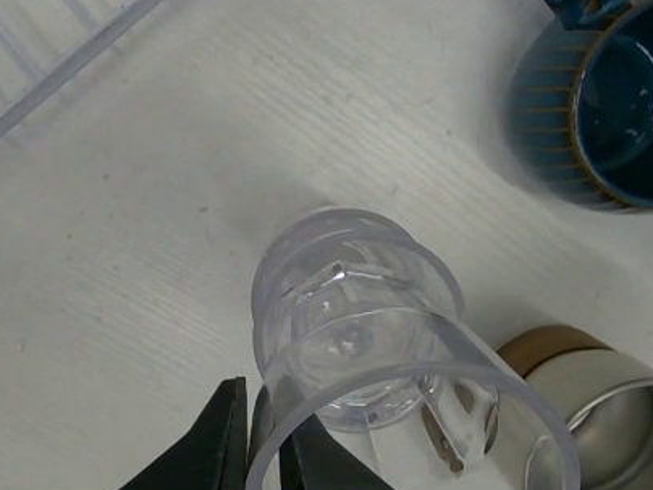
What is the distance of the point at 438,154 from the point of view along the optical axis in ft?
0.95

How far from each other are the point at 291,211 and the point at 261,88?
0.05 metres

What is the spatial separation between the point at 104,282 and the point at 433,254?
0.15 m

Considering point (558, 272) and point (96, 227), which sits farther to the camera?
point (558, 272)

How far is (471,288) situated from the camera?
30.5cm

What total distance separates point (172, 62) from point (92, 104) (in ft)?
0.12

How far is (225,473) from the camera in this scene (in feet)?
0.28

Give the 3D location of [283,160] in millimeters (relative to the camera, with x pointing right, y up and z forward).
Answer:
(-19, 36, 281)

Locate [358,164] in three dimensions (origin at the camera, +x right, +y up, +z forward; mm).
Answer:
(13, 35, 286)

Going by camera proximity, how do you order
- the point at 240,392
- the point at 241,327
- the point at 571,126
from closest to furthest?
the point at 240,392
the point at 571,126
the point at 241,327

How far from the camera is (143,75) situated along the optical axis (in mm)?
265

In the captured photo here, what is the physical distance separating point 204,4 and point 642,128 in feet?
0.64

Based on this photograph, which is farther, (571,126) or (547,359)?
(547,359)

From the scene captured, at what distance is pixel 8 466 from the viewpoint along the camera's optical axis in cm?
29.0

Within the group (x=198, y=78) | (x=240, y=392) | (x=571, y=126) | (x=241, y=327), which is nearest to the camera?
(x=240, y=392)

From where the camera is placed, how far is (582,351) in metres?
0.27

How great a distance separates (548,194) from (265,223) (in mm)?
130

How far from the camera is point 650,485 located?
28.0 cm

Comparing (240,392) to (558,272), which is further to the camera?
(558,272)

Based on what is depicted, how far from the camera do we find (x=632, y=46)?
28.8 cm

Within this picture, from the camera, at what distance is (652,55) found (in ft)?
0.94

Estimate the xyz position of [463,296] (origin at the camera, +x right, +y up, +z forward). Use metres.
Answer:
(0.063, -0.025, 0.304)

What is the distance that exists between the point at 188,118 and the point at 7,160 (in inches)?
3.13
